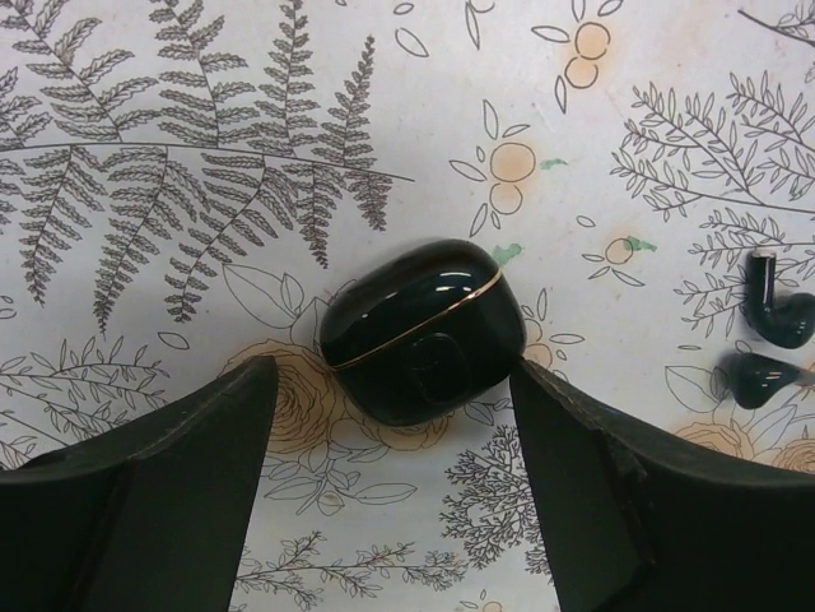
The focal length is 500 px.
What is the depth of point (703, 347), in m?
0.161
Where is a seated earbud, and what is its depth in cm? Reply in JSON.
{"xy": [785, 324], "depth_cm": 15.0}
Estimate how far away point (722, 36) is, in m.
0.133
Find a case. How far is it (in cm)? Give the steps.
Pixel: (425, 332)
Edge pixels: (340, 381), (508, 285)
Size in pixels = √((508 − 340)² + (381 − 285)²) = 193 px
True size ≈ 5.2 cm
Depth = focal length × true size / size in pixels = 500 × 5.2 / 193 = 13.5 cm
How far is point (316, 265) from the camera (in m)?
0.143
